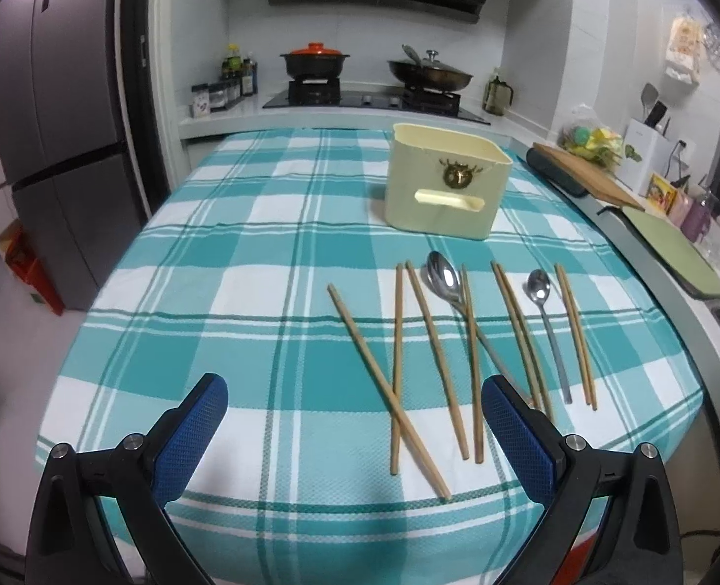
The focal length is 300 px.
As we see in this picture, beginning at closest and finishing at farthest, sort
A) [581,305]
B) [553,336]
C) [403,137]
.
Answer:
[553,336]
[581,305]
[403,137]

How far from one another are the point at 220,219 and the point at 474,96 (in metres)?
1.35

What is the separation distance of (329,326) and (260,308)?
0.237ft

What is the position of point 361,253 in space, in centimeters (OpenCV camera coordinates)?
(0.2, -4.7, 36.4)

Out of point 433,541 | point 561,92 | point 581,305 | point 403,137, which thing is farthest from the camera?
point 561,92

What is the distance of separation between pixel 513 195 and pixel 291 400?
564mm

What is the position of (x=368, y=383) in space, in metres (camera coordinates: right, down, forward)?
(0.007, 0.074, 0.241)

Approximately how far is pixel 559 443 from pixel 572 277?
406mm

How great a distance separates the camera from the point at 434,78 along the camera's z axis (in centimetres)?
81.1

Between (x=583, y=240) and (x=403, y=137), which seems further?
(x=583, y=240)

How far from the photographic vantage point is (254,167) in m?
0.55

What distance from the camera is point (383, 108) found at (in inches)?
31.56

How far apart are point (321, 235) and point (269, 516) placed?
0.32 m

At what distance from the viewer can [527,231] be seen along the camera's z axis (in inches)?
17.53

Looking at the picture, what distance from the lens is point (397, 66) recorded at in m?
0.84

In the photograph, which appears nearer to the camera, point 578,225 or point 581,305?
point 581,305

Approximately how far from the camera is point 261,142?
0.66m

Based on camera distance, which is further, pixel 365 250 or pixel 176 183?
pixel 176 183

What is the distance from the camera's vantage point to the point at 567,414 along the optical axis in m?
0.22

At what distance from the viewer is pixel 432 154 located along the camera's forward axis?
32.8 cm

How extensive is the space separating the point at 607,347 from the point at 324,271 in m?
0.36

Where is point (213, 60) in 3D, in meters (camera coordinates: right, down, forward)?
(-0.540, -0.866, 0.790)

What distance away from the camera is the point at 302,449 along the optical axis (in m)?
0.19
